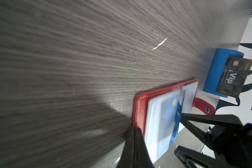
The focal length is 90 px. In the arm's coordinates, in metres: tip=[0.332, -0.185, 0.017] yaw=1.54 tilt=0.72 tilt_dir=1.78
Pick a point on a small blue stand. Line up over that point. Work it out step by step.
Small blue stand: pixel (214, 73)
Going straight down, the gripper lands at: (131, 134)
Offset right in the image ≈ 0.247 m
Offset up in the image ≈ 0.025 m
Image right, in the arm's axes = (cos(yaw), sin(yaw)) = (cos(1.54), sin(1.54)) = (0.031, 1.000)
Image up, in the arm's axes = (-sin(yaw), cos(yaw)) = (-1.000, 0.031)
Move = offset right × image right + offset up × image up = 0.247 × (0.031, 1.000) + 0.025 × (-1.000, 0.031) = (-0.017, 0.248) m
Goal = tip + move = (0.332, -0.185) + (-0.017, 0.248) = (0.315, 0.063) m
Distance to move = √((-0.017)² + 0.248²) = 0.249 m
Lined up to begin with (within 0.02 m)? 0.249 ≥ 0.02, so no
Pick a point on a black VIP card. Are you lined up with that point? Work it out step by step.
Black VIP card: pixel (230, 77)
Going straight down, the gripper lands at: (131, 134)
Offset right in the image ≈ 0.265 m
Offset up in the image ≈ 0.017 m
Image right, in the arm's axes = (cos(yaw), sin(yaw)) = (cos(1.54), sin(1.54)) = (0.031, 1.000)
Image up, in the arm's axes = (-sin(yaw), cos(yaw)) = (-1.000, 0.031)
Move = offset right × image right + offset up × image up = 0.265 × (0.031, 1.000) + 0.017 × (-1.000, 0.031) = (-0.009, 0.266) m
Goal = tip + move = (0.332, -0.185) + (-0.009, 0.266) = (0.323, 0.081) m
Distance to move = √((-0.009)² + 0.266²) = 0.266 m
Lined up (within 0.02 m)? 0.266 ≥ 0.02, so no
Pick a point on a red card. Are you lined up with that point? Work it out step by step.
Red card: pixel (233, 57)
Going straight down, the gripper lands at: (131, 134)
Offset right in the image ≈ 0.275 m
Offset up in the image ≈ 0.059 m
Image right, in the arm's axes = (cos(yaw), sin(yaw)) = (cos(1.54), sin(1.54)) = (0.031, 1.000)
Image up, in the arm's axes = (-sin(yaw), cos(yaw)) = (-1.000, 0.031)
Move = offset right × image right + offset up × image up = 0.275 × (0.031, 1.000) + 0.059 × (-1.000, 0.031) = (-0.050, 0.277) m
Goal = tip + move = (0.332, -0.185) + (-0.050, 0.277) = (0.282, 0.092) m
Distance to move = √((-0.050)² + 0.277²) = 0.281 m
Lined up (within 0.02 m)? 0.281 ≥ 0.02, so no
